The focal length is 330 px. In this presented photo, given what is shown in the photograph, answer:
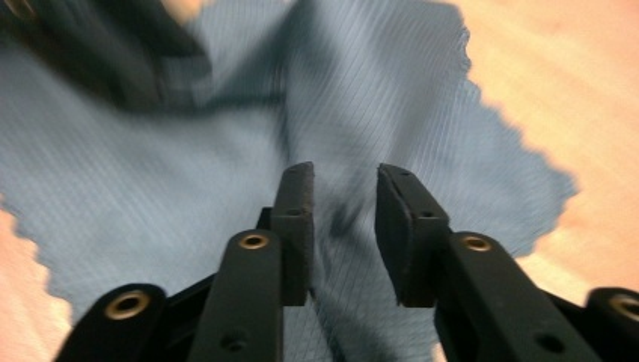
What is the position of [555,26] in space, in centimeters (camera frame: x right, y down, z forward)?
(13.7, -8.9, 18.8)

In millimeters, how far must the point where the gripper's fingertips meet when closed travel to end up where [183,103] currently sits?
66

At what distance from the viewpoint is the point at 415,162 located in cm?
11.8

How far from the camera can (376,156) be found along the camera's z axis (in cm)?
10.5

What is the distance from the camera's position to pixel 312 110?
108 mm

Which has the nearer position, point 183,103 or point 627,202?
point 183,103

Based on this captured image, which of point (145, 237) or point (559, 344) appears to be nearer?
point (559, 344)

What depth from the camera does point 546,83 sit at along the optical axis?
168 mm

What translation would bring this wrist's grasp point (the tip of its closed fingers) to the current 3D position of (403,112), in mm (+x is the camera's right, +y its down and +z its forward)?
(20, -30, 1)

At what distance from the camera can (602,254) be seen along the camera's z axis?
5.09 inches

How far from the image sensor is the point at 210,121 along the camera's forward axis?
0.383 ft

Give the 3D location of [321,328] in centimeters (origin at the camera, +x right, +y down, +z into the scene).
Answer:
(0.1, 4.0, 8.9)

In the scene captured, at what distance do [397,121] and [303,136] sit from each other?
3.2 centimetres

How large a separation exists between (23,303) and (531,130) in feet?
0.70

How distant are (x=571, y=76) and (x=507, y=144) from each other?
6.5 cm

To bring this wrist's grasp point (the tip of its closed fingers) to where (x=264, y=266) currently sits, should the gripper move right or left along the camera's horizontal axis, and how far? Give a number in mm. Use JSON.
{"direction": "left", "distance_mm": 19}

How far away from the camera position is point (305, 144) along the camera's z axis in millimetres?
106

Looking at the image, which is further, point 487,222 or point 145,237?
point 487,222

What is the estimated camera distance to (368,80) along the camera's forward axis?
0.355ft

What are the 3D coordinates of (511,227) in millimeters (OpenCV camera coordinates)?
(78, 19, 131)

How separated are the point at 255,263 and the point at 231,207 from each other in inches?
1.72

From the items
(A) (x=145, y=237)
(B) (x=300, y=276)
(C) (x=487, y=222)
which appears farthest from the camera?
(C) (x=487, y=222)

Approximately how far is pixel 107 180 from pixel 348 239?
0.08 meters

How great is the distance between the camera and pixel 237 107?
0.12 m

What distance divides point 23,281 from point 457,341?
0.14 m

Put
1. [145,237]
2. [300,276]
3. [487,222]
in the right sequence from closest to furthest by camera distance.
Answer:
[300,276], [145,237], [487,222]

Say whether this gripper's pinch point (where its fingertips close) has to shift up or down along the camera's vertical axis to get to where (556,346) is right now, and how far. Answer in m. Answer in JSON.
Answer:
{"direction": "down", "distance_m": 0.016}
